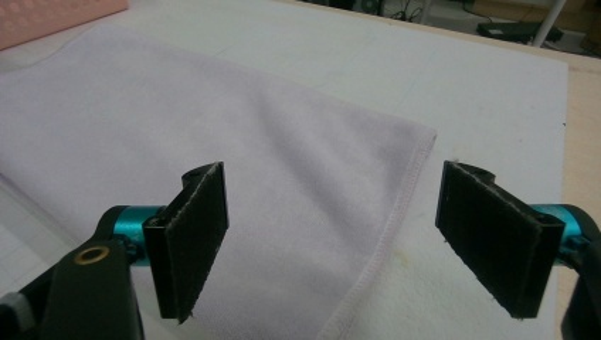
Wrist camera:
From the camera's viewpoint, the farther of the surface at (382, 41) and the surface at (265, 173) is the surface at (382, 41).
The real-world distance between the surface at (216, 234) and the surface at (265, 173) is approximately 4.6 inches.
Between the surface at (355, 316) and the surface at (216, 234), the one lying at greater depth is the surface at (355, 316).
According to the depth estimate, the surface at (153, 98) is 11.1 inches from the camera.
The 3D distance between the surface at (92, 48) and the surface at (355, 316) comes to 15.7 inches.
